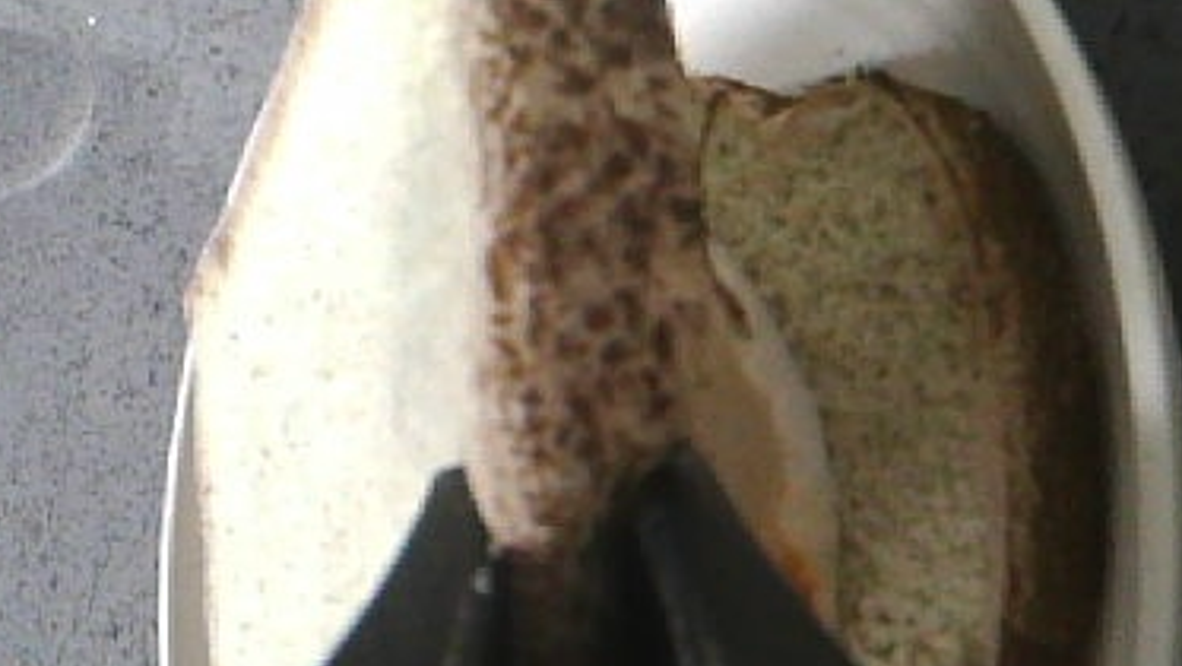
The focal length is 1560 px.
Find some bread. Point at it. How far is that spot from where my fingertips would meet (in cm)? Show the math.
Where the fingertips would meet: at (594, 579), depth ≈ 11.7 cm
Bread: at (892, 233), depth ≈ 15.8 cm
Forward = object depth - fingertip depth = 15.8 - 11.7 = 4.1 cm
Right of the fingertips ≈ 3.1 cm
Down from the fingertips ≈ -2.4 cm
Straight-line distance = √(forward² + right² + down²) = √(4.1² + 3.1² + (-2.4)²) = 5.7 cm
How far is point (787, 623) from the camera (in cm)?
8.7
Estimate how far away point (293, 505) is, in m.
0.167
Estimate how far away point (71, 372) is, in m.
0.364
